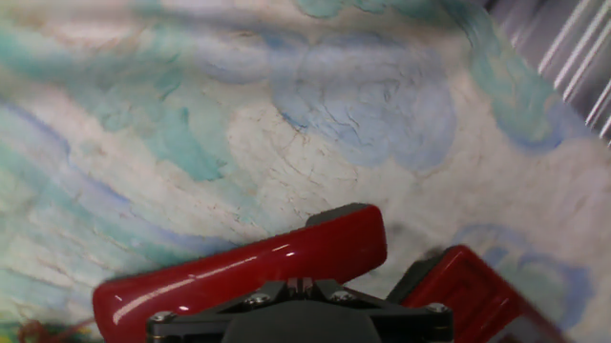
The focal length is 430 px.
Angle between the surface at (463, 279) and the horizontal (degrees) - 5°
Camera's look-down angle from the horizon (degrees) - 70°
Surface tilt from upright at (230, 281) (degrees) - 74°
